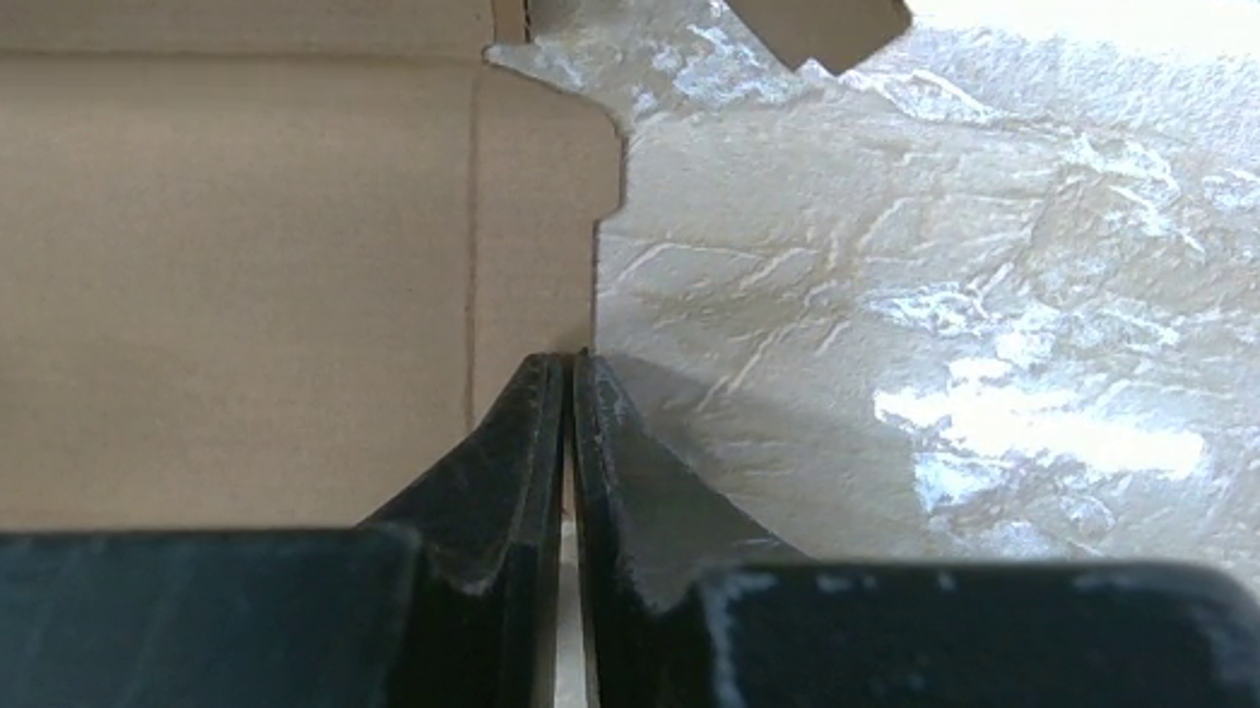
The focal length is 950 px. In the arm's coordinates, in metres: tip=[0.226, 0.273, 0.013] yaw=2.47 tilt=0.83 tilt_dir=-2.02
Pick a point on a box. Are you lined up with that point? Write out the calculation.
Box: pixel (184, 229)
Spot straight below the gripper: (566, 376)
Offset right in the picture ≈ -0.063 m
Offset up in the picture ≈ 0.023 m
Picture right, in the arm's axes = (cos(yaw), sin(yaw)) = (cos(2.47), sin(2.47)) = (-0.783, 0.622)
Picture up, in the arm's axes = (-sin(yaw), cos(yaw)) = (-0.622, -0.783)
Move = offset right × picture right + offset up × picture up = -0.063 × (-0.783, 0.622) + 0.023 × (-0.622, -0.783) = (0.035, -0.057) m
New position = tip + move = (0.226, 0.273) + (0.035, -0.057) = (0.261, 0.216) m
Length of the move = √(0.035² + (-0.057)²) = 0.067 m
Lined up (within 0.02 m)? 0.067 ≥ 0.02, so no
